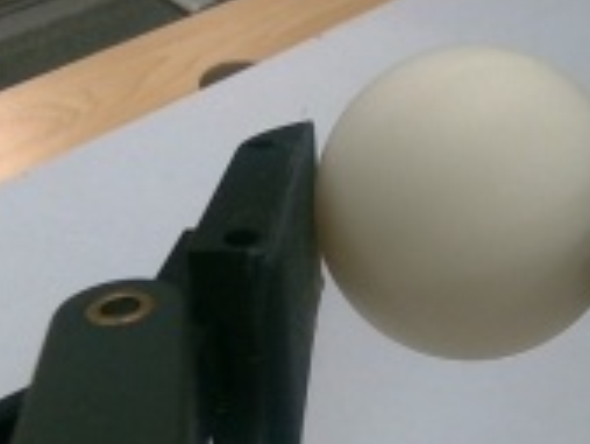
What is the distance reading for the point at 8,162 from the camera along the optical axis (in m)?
0.448

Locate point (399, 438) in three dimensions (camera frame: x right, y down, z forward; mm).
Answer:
(41, 84, 288)

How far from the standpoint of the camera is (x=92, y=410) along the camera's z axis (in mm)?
66

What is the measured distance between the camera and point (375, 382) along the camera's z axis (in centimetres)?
30.7

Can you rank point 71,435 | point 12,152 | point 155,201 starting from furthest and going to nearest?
point 12,152
point 155,201
point 71,435

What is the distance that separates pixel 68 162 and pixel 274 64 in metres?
0.140

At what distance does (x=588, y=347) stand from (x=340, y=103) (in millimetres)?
209

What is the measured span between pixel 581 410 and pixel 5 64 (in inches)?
65.25

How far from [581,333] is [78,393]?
0.296m

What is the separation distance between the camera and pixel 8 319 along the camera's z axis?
0.337m

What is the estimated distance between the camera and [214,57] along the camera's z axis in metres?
0.526

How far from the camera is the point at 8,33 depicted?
1.818 m

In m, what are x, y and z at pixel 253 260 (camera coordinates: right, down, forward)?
(-0.004, 0.004, 0.081)

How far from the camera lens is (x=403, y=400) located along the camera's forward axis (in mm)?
301

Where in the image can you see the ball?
(473,204)

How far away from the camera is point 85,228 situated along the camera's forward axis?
37.6cm

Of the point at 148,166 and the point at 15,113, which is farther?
the point at 15,113
